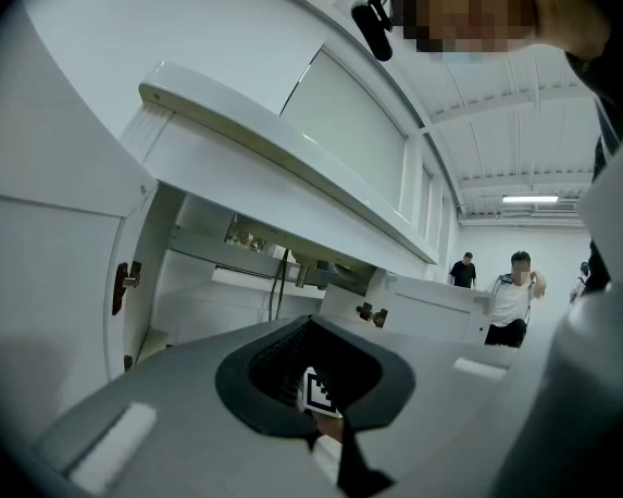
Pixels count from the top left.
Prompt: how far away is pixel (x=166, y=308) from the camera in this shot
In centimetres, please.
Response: about 49.7 centimetres

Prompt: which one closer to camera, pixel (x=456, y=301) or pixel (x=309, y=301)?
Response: pixel (x=456, y=301)

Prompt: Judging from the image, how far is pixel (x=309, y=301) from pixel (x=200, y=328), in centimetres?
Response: about 54.0 centimetres

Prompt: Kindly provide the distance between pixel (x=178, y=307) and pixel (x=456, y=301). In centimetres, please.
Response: about 87.9 centimetres

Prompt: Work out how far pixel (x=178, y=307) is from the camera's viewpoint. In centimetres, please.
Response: about 52.6 centimetres

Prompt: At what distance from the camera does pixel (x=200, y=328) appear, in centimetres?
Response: about 58.4 centimetres

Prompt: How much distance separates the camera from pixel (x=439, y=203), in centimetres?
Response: about 236.8 centimetres

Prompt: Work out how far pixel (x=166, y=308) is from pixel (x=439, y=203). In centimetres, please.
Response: about 350.4 centimetres

